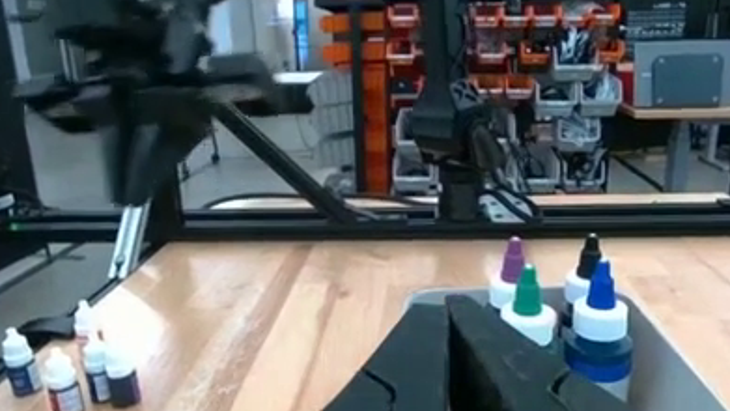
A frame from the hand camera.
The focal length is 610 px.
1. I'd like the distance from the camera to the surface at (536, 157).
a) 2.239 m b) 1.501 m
a
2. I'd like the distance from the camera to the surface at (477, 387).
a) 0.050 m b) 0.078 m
b
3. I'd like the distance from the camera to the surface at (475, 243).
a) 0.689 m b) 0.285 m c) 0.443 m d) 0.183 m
a
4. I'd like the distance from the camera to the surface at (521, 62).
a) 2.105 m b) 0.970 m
a
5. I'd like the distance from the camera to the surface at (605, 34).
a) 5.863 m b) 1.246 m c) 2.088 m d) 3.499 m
c
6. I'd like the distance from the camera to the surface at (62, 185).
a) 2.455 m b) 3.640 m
b
